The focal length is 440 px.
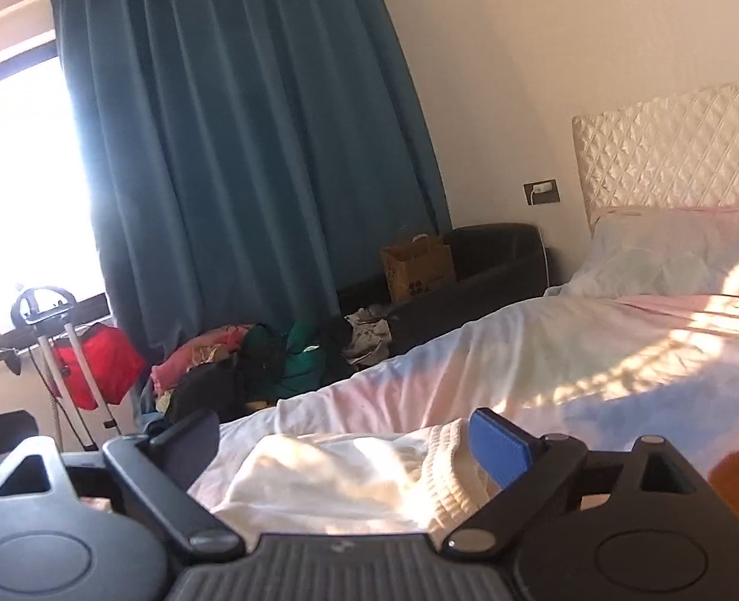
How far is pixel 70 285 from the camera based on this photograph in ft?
5.376

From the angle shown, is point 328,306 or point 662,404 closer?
point 662,404

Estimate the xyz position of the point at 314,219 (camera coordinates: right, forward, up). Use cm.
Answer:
(-22.9, 183.1, 34.5)

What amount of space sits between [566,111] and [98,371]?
1763mm

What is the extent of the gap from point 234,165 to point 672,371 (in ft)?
5.502

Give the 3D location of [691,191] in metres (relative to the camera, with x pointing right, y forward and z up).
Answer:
(0.718, 0.765, 0.245)

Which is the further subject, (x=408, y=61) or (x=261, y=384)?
(x=408, y=61)

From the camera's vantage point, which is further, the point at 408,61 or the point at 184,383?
the point at 408,61

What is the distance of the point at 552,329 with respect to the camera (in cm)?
80.1

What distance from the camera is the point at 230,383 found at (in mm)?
1239

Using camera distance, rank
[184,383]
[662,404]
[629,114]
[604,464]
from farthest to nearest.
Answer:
[184,383] → [629,114] → [662,404] → [604,464]

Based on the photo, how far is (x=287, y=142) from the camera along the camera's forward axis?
5.800 ft

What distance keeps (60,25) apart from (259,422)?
198.0 cm

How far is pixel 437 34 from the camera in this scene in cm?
161.4

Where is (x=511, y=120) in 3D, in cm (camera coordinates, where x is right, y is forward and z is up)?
(52.4, 146.5, 66.0)

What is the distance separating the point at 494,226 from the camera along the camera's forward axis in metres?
1.715

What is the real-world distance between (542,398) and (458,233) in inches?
52.04

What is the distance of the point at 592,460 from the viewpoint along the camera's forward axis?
0.273 feet

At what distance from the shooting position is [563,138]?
126.7 cm

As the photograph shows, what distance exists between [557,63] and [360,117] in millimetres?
970

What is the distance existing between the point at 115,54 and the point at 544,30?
1.673m

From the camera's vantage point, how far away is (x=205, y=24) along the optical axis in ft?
5.155

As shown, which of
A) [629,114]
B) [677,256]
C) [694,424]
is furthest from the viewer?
[629,114]
